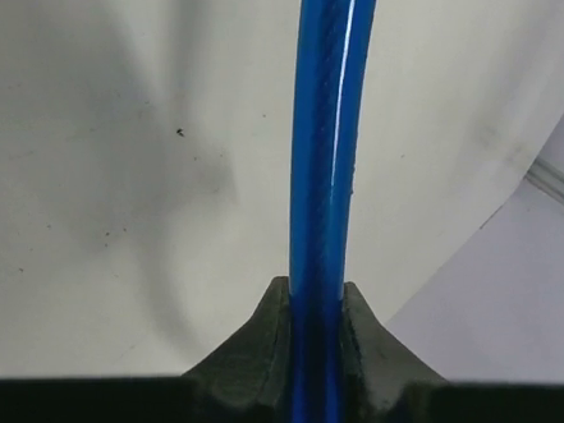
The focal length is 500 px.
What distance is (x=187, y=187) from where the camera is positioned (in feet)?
0.56

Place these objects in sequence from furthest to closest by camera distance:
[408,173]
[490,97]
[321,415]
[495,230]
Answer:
[495,230], [490,97], [408,173], [321,415]

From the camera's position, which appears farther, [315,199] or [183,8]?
[183,8]

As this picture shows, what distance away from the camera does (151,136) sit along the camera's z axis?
0.14 m

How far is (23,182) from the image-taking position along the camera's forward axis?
4.87 inches

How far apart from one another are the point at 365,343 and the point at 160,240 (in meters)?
0.11

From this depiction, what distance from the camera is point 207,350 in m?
0.28

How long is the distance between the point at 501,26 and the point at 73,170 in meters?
0.26

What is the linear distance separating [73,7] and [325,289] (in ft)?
0.26

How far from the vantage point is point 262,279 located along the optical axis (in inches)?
10.61

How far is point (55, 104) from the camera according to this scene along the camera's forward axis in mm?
117

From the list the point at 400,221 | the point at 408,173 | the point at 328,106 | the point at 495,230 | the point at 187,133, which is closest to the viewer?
the point at 328,106

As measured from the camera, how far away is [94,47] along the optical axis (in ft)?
0.38

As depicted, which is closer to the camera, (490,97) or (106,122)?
(106,122)

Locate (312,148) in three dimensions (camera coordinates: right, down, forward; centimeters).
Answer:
(0.6, -1.2, 9.3)

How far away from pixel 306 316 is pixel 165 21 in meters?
0.08

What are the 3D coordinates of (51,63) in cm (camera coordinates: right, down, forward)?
(-4.9, -3.1, 11.0)

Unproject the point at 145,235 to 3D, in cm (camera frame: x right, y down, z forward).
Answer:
(-4.6, 0.8, 17.1)

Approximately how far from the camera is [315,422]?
4.52 inches

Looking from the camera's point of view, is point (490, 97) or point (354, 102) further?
point (490, 97)

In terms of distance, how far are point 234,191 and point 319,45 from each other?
0.370ft

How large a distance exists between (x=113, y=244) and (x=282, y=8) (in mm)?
89

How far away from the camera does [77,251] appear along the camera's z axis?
15.2cm
